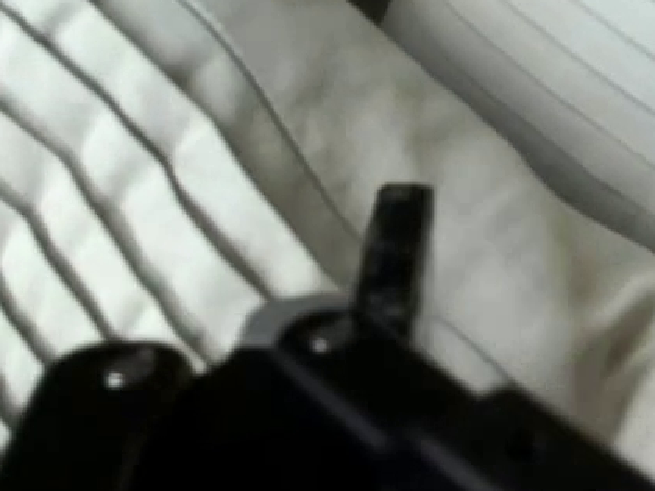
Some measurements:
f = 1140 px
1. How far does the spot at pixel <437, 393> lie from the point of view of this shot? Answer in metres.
Somewhere near 0.108 metres.
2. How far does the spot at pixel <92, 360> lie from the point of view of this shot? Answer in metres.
Somewhere near 0.115 metres.
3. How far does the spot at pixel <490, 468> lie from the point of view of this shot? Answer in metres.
Somewhere near 0.091 metres.
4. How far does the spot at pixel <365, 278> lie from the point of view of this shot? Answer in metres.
Somewhere near 0.134 metres.
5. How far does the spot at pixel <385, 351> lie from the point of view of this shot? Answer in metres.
Somewhere near 0.118 metres.
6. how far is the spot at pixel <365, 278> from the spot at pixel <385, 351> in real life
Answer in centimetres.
About 1.8 centimetres, straight-line.
